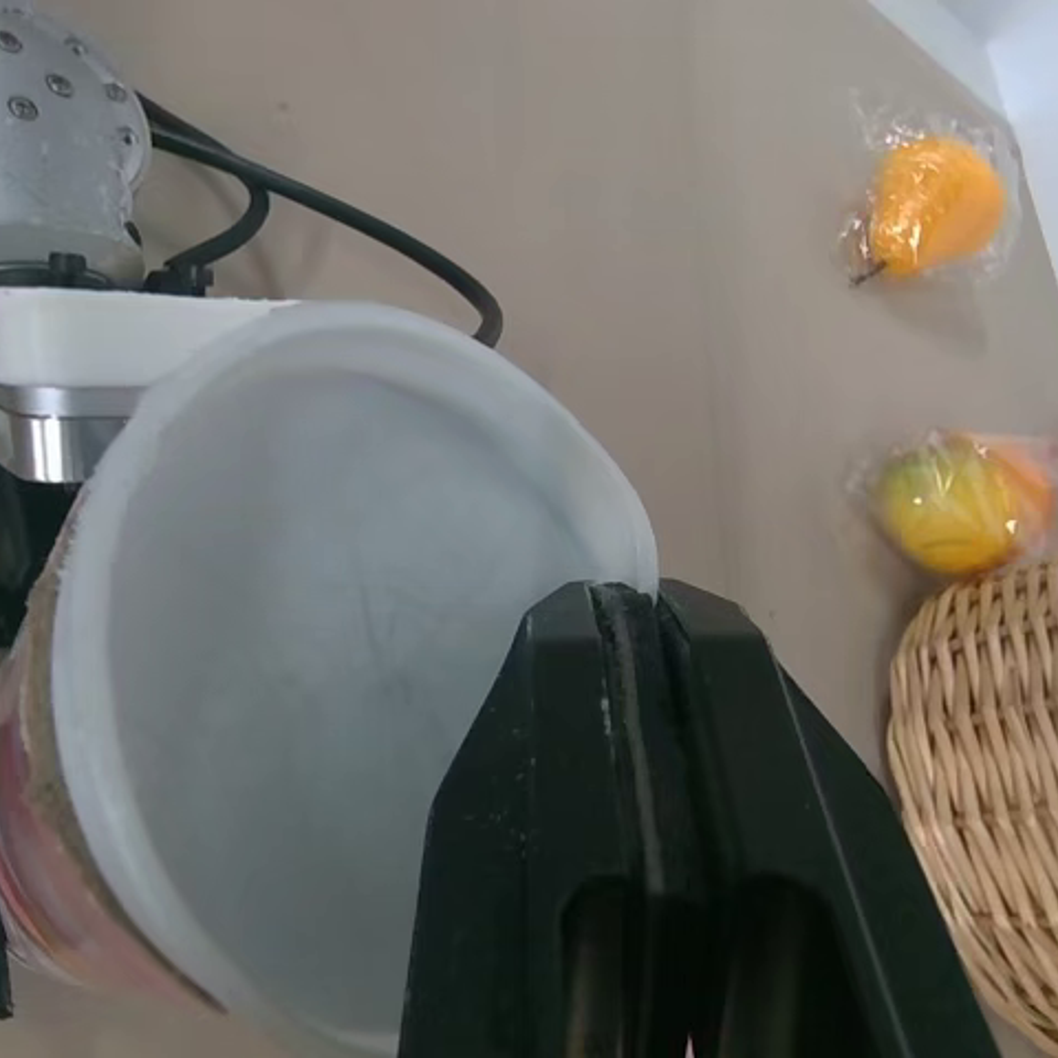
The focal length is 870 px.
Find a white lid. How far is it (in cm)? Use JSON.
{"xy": [331, 516], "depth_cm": 9.6}
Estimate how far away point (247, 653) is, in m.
0.09
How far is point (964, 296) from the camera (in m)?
0.56
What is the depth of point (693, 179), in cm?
42.9
